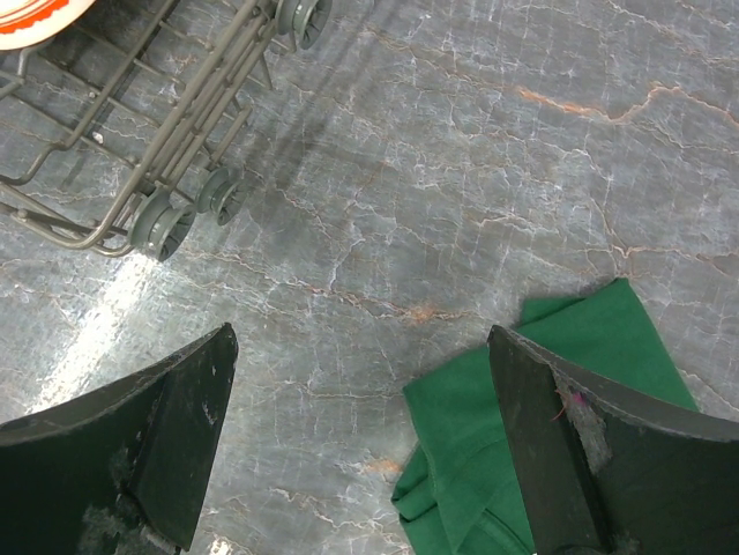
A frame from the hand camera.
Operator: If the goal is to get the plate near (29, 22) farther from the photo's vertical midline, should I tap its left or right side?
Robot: right
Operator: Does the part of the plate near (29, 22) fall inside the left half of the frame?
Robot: yes
